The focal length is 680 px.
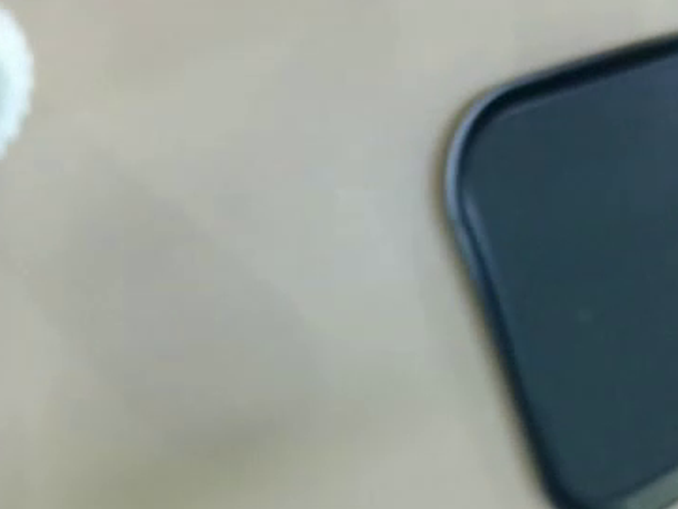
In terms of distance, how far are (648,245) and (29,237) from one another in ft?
1.074

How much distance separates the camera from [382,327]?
1.117ft

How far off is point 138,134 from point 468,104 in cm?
16.4

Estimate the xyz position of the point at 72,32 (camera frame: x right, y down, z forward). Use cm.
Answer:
(-12.9, -11.1, 30.8)

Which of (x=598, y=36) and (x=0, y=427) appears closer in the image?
(x=0, y=427)

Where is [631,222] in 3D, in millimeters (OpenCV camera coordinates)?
(162, -20, 358)

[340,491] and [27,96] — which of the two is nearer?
[27,96]

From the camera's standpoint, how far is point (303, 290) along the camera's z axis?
1.092 ft

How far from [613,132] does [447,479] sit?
0.689 ft

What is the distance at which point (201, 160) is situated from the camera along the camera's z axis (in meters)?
0.322

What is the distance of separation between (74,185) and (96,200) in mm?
14

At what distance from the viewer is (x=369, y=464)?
0.342 m

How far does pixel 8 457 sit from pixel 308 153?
0.708 feet

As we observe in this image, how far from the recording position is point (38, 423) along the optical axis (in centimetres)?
31.3

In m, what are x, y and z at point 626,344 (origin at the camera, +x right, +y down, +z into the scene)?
(0.162, 0.048, 0.361)

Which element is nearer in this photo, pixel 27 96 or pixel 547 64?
pixel 27 96

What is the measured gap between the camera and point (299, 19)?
326mm

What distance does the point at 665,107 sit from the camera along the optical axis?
1.177 ft

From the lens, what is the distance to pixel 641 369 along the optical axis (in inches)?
14.32

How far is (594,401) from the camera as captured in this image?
0.359 metres

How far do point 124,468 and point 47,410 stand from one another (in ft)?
0.160
